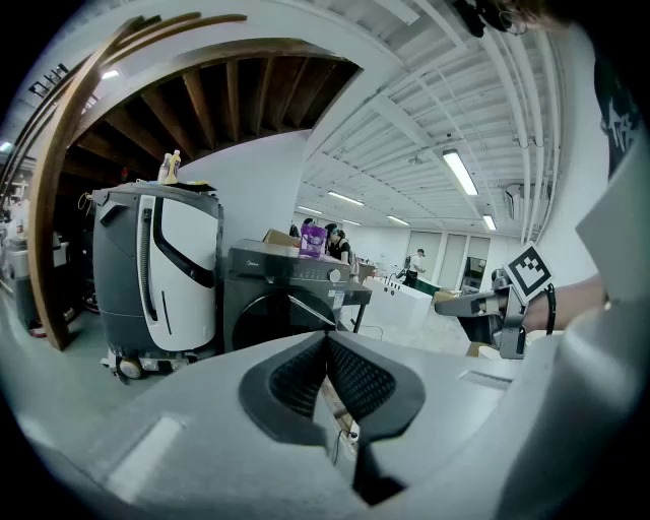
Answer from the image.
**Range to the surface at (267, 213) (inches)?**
About 74.1 in

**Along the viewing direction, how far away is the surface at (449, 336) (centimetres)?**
About 233.3 cm

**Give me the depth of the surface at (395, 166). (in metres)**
About 2.448 m

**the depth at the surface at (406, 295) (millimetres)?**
About 2789 mm

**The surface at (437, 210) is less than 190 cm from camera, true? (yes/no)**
No

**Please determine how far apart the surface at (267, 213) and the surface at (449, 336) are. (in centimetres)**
About 384.5 cm

